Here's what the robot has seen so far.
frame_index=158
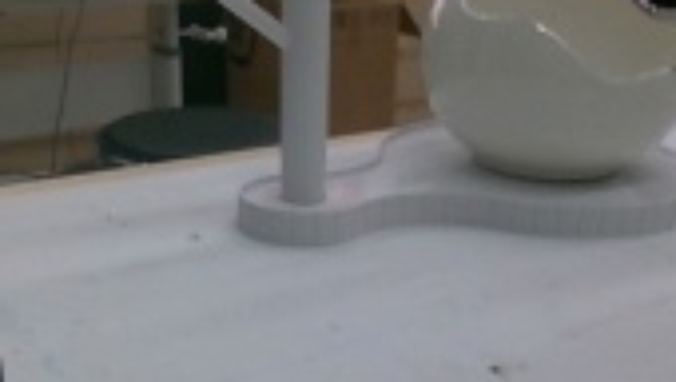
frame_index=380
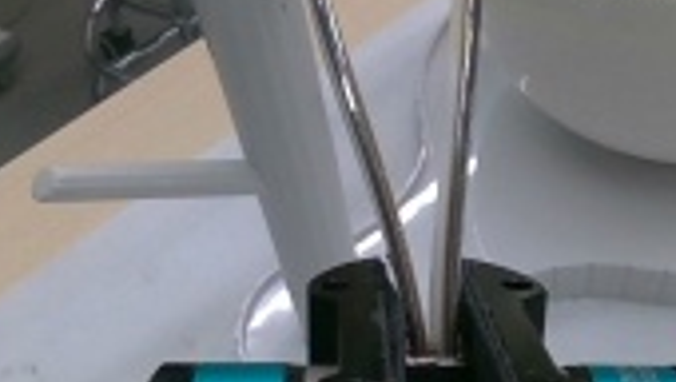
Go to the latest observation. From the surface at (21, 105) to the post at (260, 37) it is 1.384 m.
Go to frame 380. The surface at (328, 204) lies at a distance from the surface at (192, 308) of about 0.093 m.
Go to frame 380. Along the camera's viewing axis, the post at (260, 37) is 0.163 m out.
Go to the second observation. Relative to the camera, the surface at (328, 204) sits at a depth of 0.202 m.
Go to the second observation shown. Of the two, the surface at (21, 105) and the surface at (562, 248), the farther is the surface at (21, 105).
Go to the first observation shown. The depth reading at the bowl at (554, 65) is 0.388 m.
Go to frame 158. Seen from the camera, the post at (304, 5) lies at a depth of 0.361 m.
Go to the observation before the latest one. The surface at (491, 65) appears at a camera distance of 0.401 m.
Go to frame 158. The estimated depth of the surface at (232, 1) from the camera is 0.351 m.
